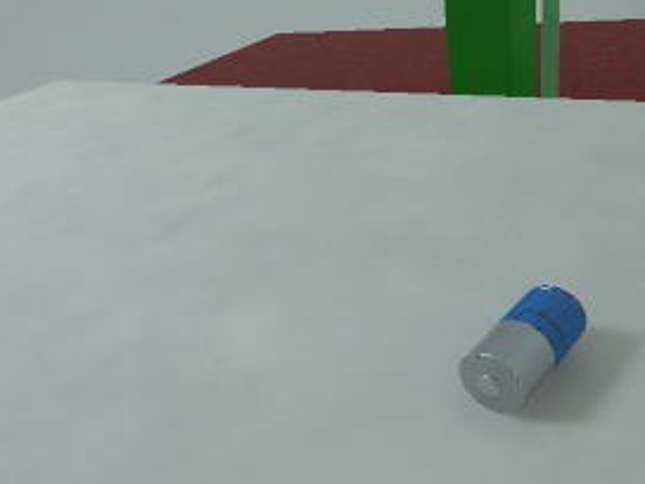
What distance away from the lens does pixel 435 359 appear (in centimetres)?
26.6

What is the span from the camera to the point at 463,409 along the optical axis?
0.783ft

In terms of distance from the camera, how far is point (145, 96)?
789 millimetres

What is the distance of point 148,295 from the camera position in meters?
0.354

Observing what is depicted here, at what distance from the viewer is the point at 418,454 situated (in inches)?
8.77

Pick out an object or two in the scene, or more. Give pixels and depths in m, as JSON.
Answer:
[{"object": "battery", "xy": [522, 349], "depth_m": 0.226}]

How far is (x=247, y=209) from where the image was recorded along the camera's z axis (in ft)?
1.422

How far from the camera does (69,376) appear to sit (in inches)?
11.74
